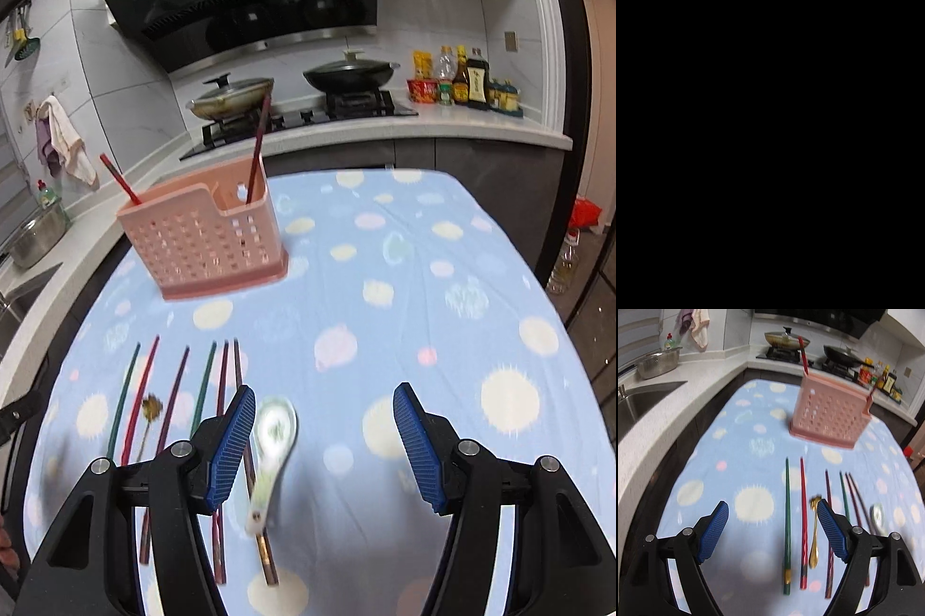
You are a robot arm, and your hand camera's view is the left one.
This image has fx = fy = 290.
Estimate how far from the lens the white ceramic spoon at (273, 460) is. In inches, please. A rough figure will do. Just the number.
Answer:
8
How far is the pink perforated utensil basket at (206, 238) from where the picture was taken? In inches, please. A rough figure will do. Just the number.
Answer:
12
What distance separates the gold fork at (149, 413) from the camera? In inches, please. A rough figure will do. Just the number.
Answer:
10
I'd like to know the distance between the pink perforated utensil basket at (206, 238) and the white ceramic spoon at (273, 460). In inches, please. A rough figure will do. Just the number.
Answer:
9
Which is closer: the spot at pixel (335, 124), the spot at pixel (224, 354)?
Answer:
spot at pixel (224, 354)
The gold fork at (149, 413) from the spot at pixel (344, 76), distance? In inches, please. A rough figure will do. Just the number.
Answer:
38
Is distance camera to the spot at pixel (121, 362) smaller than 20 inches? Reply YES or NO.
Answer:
YES
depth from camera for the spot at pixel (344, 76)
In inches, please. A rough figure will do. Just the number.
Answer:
28
